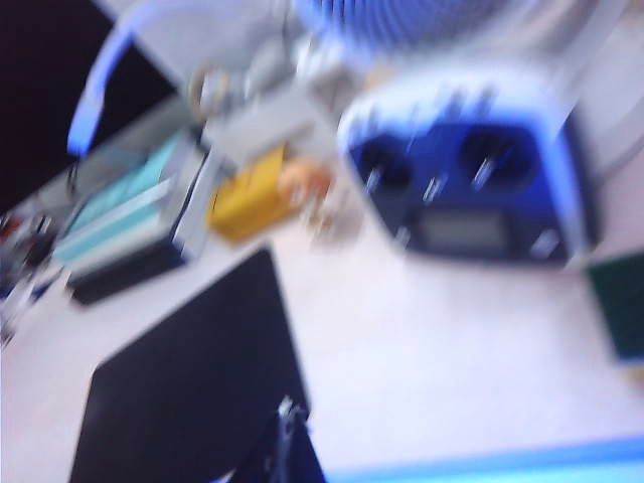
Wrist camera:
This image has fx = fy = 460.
need to line the fingers up with the sponge @ (619, 303), which way, left or right?
Answer:
right
How far forward along the gripper's axis does the sponge @ (619, 303) sit relative to the gripper's fingertips? In inches, please. Roughly is fine.
Answer:
6
